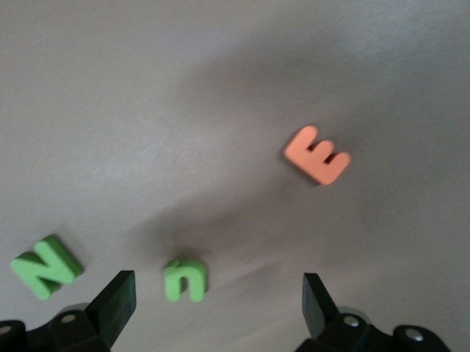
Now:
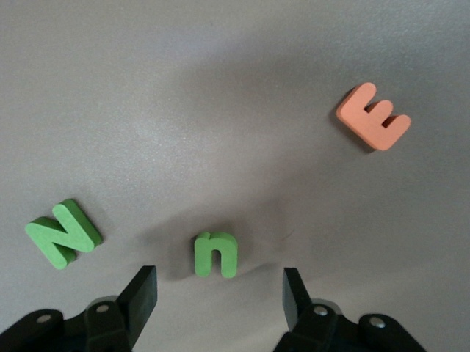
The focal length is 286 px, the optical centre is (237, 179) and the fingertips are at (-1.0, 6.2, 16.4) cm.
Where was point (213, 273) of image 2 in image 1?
[183, 298]
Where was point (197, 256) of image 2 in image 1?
[168, 283]
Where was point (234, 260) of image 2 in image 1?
[201, 286]
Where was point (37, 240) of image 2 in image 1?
[21, 274]
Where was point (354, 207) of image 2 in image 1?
[307, 234]
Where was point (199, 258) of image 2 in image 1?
[169, 285]
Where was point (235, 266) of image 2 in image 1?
[202, 291]
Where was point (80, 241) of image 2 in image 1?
[61, 273]
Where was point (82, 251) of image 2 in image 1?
[64, 282]
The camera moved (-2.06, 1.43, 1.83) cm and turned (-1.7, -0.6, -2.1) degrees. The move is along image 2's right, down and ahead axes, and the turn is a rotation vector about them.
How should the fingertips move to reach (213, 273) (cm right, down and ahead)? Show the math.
Same point in image 1: (183, 298)
Lens distortion: small
Without the rotation = (183, 298) rotated by (1.7, 0.6, 2.1) degrees = (183, 286)
Shift in x = 183 - 213 = -30 px
Pixels from centre = 183 - 237 = -54 px
Depth = (focal length * move right - pixels from centre * move ahead) / shift = (286 * (-2.06) - (-54) * 1.83) / (-30) = (-589.16 - (-98.82)) / (-30) = -490.34 / (-30) = 16.3 cm
Right of the camera = (x - centre x) * depth / focal length = (213 - 237) * 16.3 / 286 = -1.4 cm
Down from the camera = (y - centre y) * depth / focal length = (273 - 179) * 16.3 / 286 = 5.4 cm
Offset = (right, down, depth) - fingertips = (-1.4, 5.4, 16.3) - (-1.0, 6.2, 16.4) = (-0.4, -0.8, -0.1) cm
Would the fingertips close on that exact spot? yes
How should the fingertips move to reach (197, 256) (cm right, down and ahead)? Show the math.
Same point in image 1: (168, 283)
Lens distortion: small
Without the rotation = (168, 283) rotated by (1.7, 0.6, 2.1) degrees = (168, 271)
Shift in x = 168 - 197 = -29 px
Pixels from centre = 168 - 237 = -69 px
Depth = (focal length * move right - pixels from centre * move ahead) / shift = (286 * (-2.06) - (-69) * 1.83) / (-29) = (-589.16 - (-126.27)) / (-29) = -462.89 / (-29) = 16.0 cm
Right of the camera = (x - centre x) * depth / focal length = (197 - 237) * 16.0 / 286 = -2.2 cm
Down from the camera = (y - centre y) * depth / focal length = (256 - 179) * 16.0 / 286 = 4.3 cm
Offset = (right, down, depth) - fingertips = (-2.2, 4.3, 16.0) - (-1.0, 6.2, 16.4) = (-1.2, -1.9, -0.4) cm
Would the fingertips close on that exact spot? no
